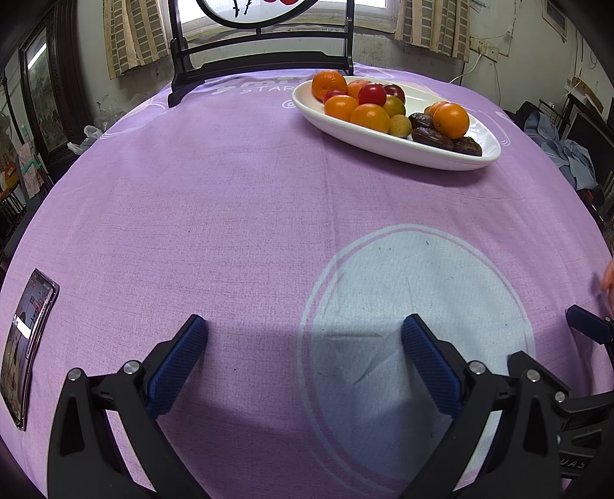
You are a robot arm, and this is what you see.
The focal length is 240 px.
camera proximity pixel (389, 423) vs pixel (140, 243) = pixel (389, 423)
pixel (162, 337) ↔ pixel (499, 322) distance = 200mm
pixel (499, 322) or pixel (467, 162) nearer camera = pixel (499, 322)
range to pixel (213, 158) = 199mm
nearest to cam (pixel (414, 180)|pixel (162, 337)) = pixel (162, 337)
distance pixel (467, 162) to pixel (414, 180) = 51mm
